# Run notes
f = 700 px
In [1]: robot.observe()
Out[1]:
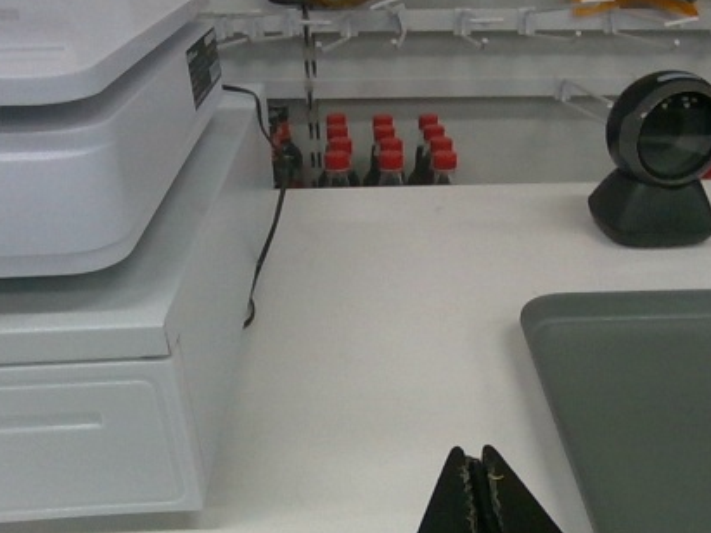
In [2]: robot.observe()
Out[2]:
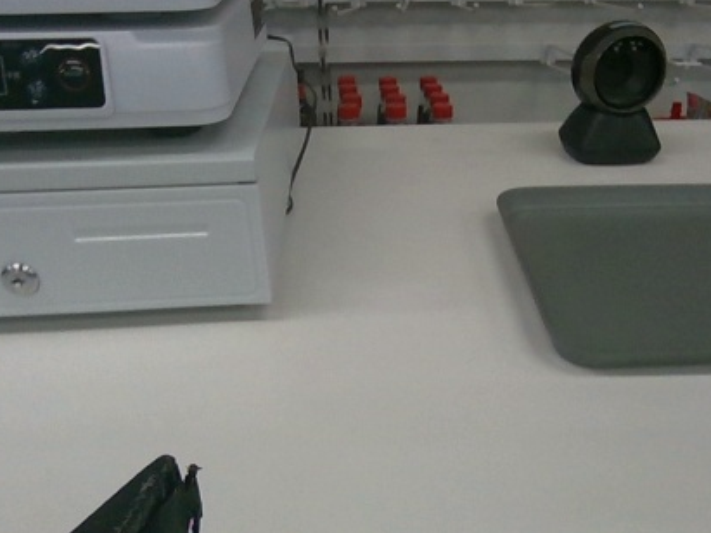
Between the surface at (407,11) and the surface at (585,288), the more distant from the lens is the surface at (407,11).
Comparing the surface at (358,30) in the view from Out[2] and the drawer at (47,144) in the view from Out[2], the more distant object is the surface at (358,30) in the view from Out[2].
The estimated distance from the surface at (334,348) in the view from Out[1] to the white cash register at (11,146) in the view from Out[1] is 9.6 inches.
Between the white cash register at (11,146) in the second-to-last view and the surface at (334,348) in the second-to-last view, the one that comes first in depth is the white cash register at (11,146) in the second-to-last view.
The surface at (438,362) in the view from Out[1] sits 17.0 inches from the camera.
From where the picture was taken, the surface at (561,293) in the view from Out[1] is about 18.1 inches away.
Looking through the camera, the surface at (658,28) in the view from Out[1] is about 42.0 inches away.
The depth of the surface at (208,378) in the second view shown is 16.1 inches.
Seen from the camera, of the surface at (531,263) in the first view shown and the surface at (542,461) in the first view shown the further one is the surface at (531,263) in the first view shown.
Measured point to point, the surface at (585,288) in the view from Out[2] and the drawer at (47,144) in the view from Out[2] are 14.2 inches apart.
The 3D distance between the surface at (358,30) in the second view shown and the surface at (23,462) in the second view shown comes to 41.6 inches.
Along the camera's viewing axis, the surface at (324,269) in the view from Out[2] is 20.8 inches out.
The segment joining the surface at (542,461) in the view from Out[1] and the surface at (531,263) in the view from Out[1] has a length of 9.3 inches.
